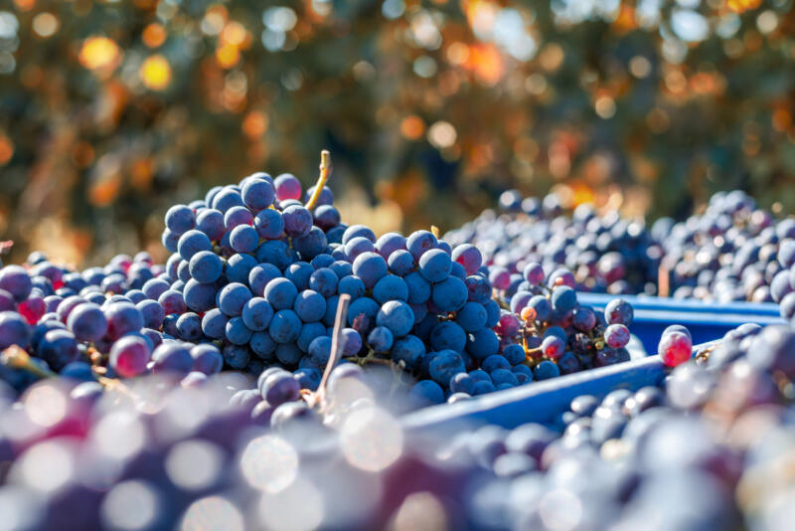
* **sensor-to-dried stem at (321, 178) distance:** 26.2 in.
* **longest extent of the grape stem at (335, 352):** 2.2 in.
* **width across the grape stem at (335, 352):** 0.2 in.
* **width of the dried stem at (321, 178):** 0.2 in.
